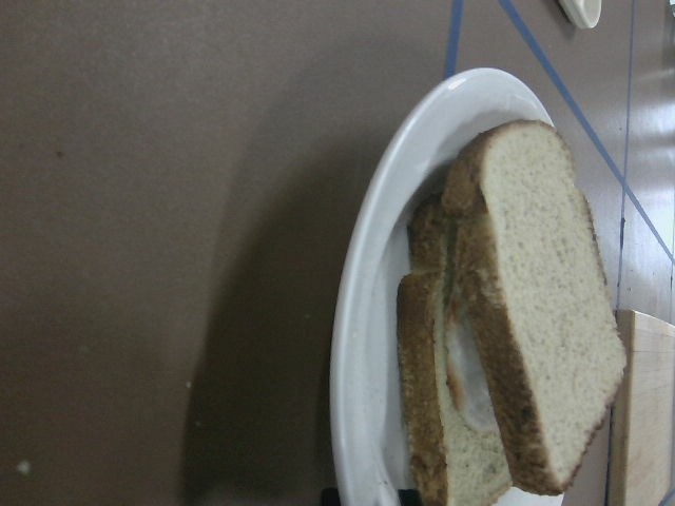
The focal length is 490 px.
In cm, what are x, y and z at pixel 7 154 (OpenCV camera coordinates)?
(-7.0, -2.1, 10.3)

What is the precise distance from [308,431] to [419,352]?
4.8cm

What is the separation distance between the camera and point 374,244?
135mm

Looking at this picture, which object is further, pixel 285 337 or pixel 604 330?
pixel 604 330

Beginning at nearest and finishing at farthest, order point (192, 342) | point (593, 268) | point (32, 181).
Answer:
point (32, 181), point (192, 342), point (593, 268)

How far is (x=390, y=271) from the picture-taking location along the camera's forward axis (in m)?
0.175

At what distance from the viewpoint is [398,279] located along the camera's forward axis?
17.8 centimetres

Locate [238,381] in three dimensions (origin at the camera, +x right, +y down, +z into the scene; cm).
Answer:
(-3.0, 3.8, 14.8)

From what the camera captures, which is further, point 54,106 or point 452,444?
point 452,444

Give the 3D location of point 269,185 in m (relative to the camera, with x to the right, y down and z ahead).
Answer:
(-0.022, -0.022, 0.156)

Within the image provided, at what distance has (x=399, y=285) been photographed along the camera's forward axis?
179mm

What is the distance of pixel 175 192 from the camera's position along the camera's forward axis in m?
0.132

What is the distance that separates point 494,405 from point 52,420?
128 mm

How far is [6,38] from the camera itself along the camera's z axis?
0.102m

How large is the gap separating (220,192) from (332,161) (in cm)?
5.1

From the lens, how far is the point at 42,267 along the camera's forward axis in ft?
0.357

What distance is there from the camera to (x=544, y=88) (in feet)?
1.124

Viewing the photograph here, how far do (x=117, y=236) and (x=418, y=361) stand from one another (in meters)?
0.107

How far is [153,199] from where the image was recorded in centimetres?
12.7

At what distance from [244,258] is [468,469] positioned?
111 mm

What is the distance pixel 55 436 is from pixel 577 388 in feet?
0.550

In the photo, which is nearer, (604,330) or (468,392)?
(468,392)

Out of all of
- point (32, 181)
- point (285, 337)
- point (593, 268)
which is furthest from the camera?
point (593, 268)
